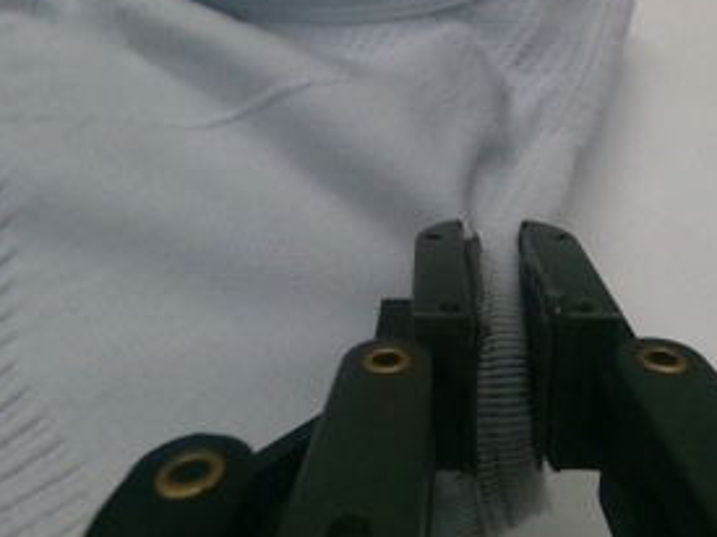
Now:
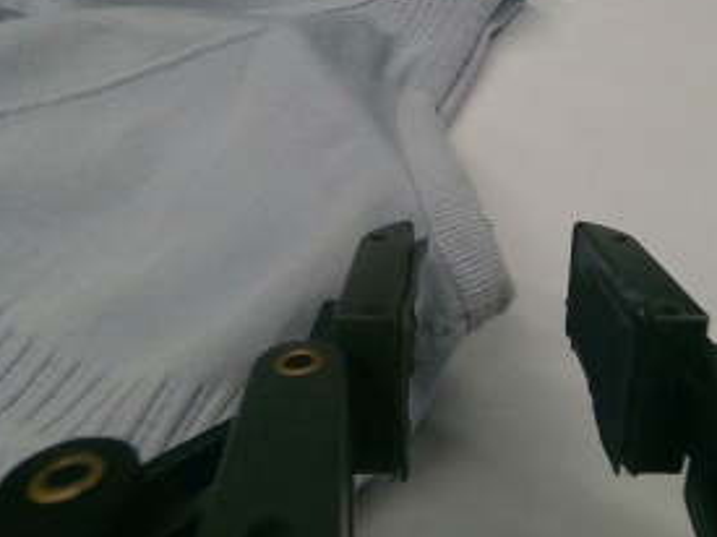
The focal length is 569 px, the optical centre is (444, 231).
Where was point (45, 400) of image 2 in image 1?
[317, 337]
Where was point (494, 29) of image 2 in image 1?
moved
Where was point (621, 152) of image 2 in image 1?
out of view
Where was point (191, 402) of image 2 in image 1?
hidden
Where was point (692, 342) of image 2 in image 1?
on the gripper
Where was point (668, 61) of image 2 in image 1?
out of view
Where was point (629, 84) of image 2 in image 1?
out of view
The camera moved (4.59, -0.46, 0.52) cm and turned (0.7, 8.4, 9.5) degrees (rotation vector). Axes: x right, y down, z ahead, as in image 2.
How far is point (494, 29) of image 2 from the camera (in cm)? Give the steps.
Match in image 1: it moved, so can't triangulate
Depth ≈ 23.3 cm
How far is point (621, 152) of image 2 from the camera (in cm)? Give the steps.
Match in image 1: out of view, so can't triangulate
Depth ≈ 19.9 cm
